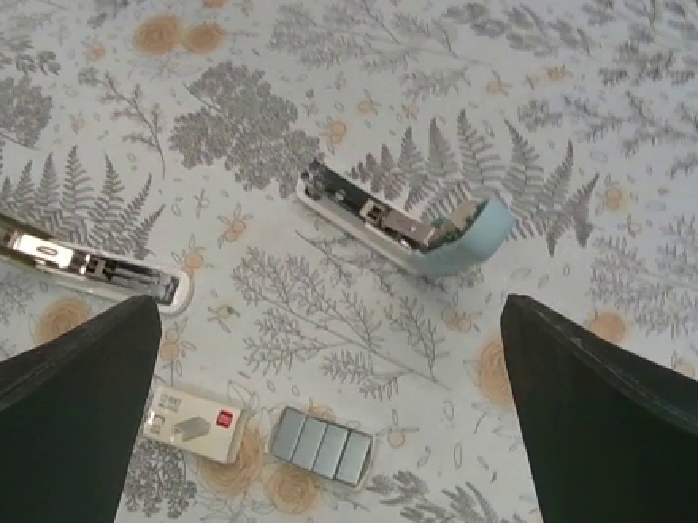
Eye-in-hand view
Question: Is the separation between pixel (494, 370) and the camera under 30 inches? Reply YES or NO.
Answer: YES

Question: Depth of pixel (686, 91) from the viewer? Roughly is fine.
Answer: Depth: 15 inches.

Question: What's the depth of pixel (464, 133) in this frame? Roughly is fine.
Answer: I'd say 16 inches.

Question: Estimate the distance from the camera to pixel (245, 244). Roughly is fine.
Answer: Approximately 16 inches.

Question: For this image, determine the depth of pixel (513, 125). Roughly is fine.
Answer: Pixel (513, 125) sits about 16 inches away.

Question: How far away from the viewer does pixel (403, 168) sit? Roughly is fine.
Answer: Its depth is about 16 inches.

Question: I want to know how far pixel (513, 125) is from pixel (494, 370). Roughly is fine.
Answer: approx 6 inches

Question: Need depth of pixel (134, 106) from the camera. Roughly is fine.
Answer: Its depth is about 18 inches.

